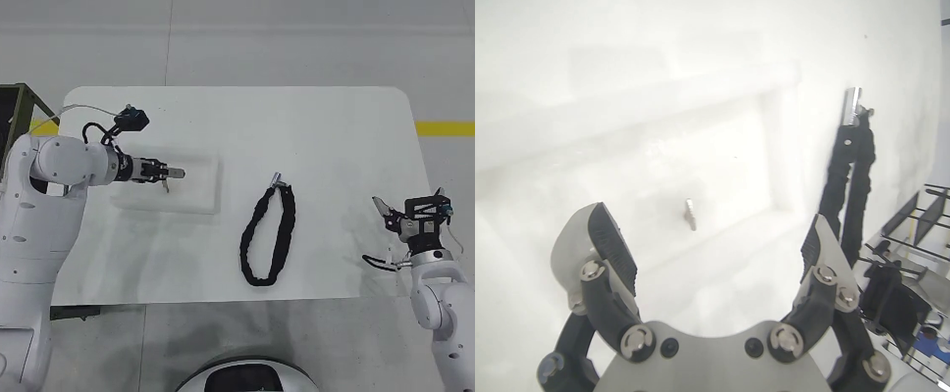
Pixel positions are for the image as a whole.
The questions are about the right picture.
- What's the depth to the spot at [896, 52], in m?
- 0.315 m
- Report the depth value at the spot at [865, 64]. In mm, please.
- 282 mm
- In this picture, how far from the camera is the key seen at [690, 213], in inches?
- 7.1 in
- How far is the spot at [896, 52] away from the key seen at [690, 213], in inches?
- 17.2 in
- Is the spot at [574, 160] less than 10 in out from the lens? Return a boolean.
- true
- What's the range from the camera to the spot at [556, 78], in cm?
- 12.8 cm
